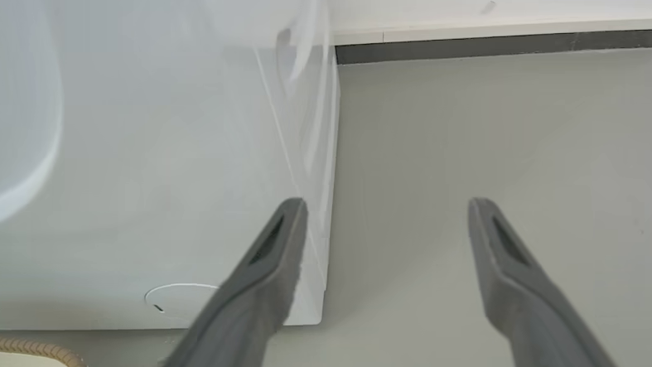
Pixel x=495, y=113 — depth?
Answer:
Roughly 0.727 meters from the viewpoint.
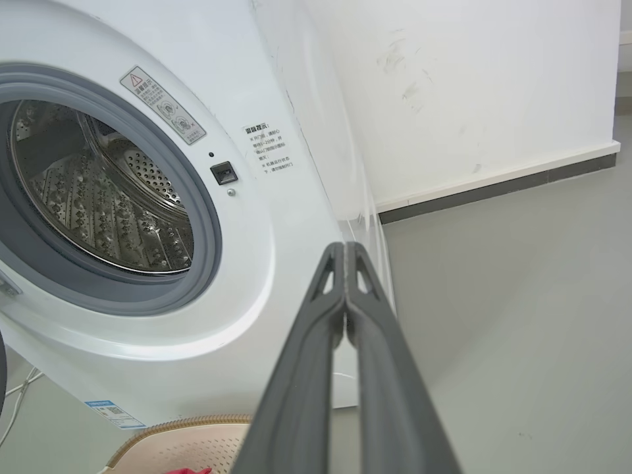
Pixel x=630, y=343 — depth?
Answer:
Roughly 0.489 meters from the viewpoint.
